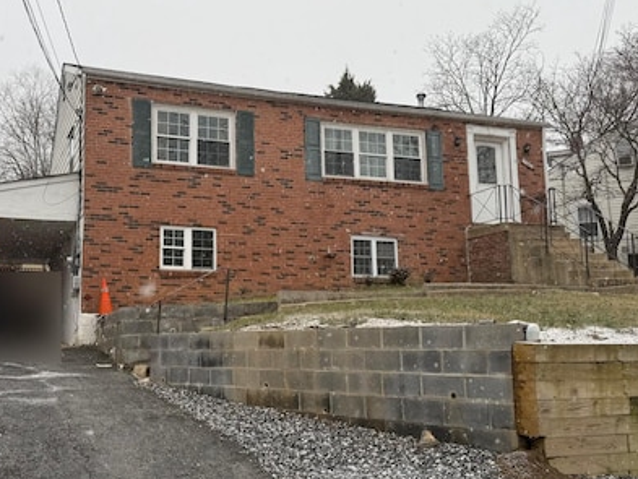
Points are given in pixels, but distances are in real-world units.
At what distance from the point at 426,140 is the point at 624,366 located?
39.5 ft

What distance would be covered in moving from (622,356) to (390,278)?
400 inches

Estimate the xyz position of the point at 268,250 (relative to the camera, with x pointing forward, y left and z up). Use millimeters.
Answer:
(15627, 1113, -248)

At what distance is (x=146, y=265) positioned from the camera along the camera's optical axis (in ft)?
47.1

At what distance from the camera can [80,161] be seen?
572 inches

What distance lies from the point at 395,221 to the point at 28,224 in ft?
27.2

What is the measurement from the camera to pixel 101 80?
14357mm

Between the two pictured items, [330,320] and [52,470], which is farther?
[330,320]

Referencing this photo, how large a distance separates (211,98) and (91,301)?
16.8 feet

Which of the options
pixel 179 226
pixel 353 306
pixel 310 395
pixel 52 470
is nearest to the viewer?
pixel 52 470

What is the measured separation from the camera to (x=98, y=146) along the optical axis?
46.5ft

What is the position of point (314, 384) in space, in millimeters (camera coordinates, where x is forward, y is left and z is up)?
(7535, 59, -1514)

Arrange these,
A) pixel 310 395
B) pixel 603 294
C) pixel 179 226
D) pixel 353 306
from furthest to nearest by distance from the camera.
pixel 179 226 > pixel 603 294 > pixel 353 306 > pixel 310 395

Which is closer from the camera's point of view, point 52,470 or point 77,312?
point 52,470

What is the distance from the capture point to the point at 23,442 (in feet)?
19.7

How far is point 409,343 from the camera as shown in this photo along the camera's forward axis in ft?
22.0

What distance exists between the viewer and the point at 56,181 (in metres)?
14.2

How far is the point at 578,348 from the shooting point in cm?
607

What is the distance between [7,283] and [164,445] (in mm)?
5080

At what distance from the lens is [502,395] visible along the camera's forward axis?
5968 millimetres

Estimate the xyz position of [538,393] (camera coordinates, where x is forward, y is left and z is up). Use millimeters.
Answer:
(5768, -1685, -1197)

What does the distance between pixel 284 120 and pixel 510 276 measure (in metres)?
6.06
